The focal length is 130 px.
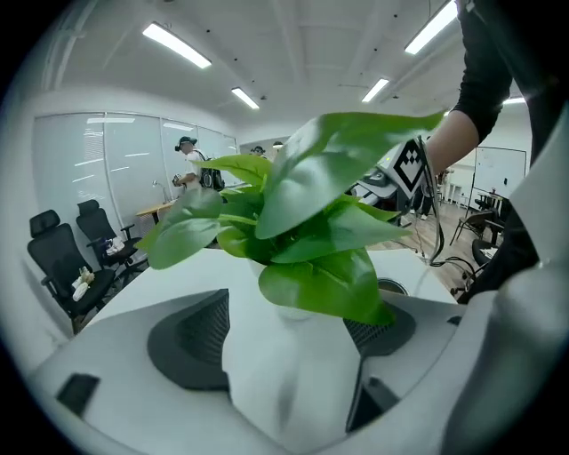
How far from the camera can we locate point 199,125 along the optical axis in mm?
2511

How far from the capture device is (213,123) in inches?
117.89

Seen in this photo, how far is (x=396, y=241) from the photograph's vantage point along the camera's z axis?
1.61 meters

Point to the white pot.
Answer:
(282,377)

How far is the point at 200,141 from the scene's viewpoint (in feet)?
8.71

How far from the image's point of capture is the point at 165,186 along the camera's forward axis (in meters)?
1.92

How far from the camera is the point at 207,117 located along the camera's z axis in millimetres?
2698

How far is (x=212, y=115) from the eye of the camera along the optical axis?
2.83 metres
